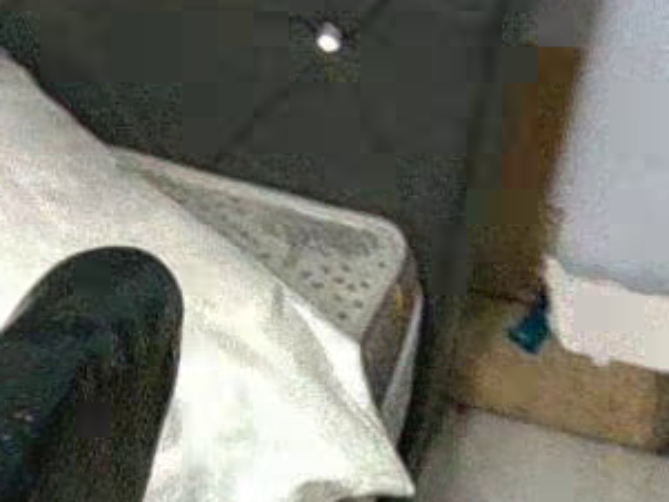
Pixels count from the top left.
Does the camera see the surface at (405, 149) from a shorter distance than the surface at (478, 500)? Return a boolean. True
Estimate the distance between the camera and the surface at (390, 467). Give it in cm. 45.8 cm.
Is the surface at (127, 492) at a shallower depth than the surface at (343, 141)? Return a boolean. True
depth of the surface at (414, 269)
Give it in cm. 77.2 cm.
camera to the surface at (245, 227) distance pls
Give it in cm. 76.7 cm.
